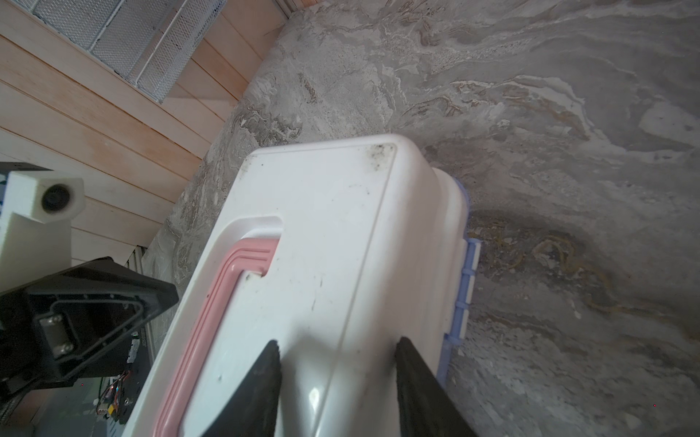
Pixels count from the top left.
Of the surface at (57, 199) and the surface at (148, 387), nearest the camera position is the surface at (148, 387).
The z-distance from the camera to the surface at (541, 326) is 15.0 centimetres.
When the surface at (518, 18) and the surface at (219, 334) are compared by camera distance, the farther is the surface at (518, 18).
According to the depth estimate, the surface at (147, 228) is 66.7 centimetres from the camera.
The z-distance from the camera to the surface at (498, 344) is 15.7 centimetres.
